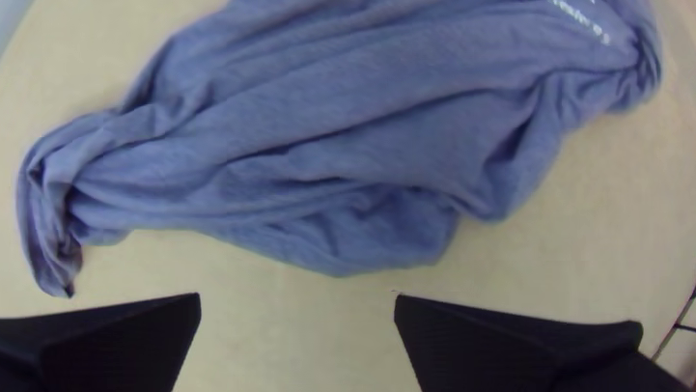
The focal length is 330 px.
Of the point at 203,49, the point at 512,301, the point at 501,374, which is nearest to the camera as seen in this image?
the point at 501,374

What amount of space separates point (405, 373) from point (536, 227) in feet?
0.463

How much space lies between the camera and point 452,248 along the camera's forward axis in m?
0.212

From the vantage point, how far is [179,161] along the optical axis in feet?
0.611

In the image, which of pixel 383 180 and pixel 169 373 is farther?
pixel 383 180

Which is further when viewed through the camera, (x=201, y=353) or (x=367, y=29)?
(x=201, y=353)

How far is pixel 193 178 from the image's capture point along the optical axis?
19.3cm

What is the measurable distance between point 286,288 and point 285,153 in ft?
0.296

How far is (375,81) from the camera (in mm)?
189

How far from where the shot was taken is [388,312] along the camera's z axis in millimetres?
216

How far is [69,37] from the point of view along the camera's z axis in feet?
0.661

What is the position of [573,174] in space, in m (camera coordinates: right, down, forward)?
(0.170, -0.019, 0.208)

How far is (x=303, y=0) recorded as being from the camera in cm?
18.3

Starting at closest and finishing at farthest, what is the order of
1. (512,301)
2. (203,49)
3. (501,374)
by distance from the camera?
(501,374) → (203,49) → (512,301)

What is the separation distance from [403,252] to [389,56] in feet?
0.393

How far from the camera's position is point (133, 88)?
19.3 cm

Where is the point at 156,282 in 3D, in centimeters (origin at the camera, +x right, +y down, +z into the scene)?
(-14.4, 6.5, 21.7)

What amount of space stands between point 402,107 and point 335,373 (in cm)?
18.8

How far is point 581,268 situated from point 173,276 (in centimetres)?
31.7

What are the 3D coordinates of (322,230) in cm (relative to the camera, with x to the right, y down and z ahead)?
(-1.5, 2.1, 20.5)

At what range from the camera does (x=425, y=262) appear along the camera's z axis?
0.209 metres

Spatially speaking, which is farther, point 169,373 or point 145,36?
point 145,36

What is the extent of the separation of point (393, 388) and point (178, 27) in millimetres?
317
